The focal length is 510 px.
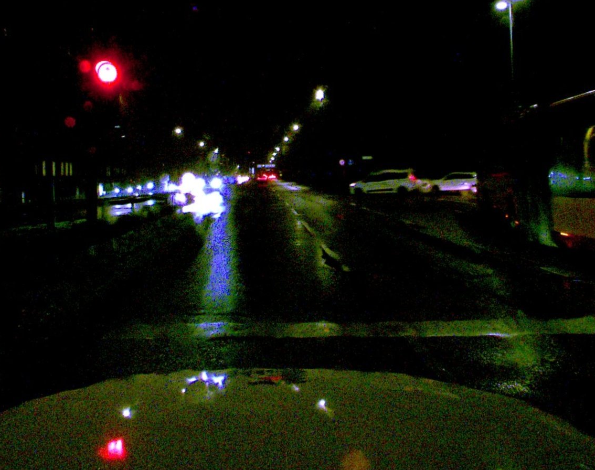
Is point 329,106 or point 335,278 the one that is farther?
point 329,106

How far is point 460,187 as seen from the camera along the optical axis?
117 feet

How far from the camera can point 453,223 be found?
15.7 meters

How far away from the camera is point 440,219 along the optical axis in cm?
1698

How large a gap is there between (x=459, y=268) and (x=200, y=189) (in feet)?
141

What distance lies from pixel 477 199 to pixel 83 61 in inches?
638

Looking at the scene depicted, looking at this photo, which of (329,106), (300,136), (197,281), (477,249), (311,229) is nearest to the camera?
(197,281)

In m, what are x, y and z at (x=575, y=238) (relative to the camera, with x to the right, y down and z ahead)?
(4.64, 0.03, 9.02)

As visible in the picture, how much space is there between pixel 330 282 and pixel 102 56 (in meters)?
5.45

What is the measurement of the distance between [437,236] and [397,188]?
2189 cm

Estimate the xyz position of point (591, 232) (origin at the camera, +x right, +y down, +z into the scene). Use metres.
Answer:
(4.66, -0.07, 8.58)

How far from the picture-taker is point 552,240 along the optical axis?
390 inches

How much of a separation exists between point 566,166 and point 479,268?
8.72 feet

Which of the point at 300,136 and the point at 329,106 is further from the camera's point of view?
the point at 300,136

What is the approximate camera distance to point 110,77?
833cm

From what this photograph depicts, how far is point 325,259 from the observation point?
9538 millimetres

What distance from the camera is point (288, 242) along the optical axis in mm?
12222

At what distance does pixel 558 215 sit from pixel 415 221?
723cm

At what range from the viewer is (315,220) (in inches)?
688

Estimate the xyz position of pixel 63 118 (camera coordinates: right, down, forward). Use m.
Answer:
(-28.46, -13.85, 58.73)

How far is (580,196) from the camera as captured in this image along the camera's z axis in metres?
8.74

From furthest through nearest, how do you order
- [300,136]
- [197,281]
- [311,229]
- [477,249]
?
1. [300,136]
2. [311,229]
3. [477,249]
4. [197,281]
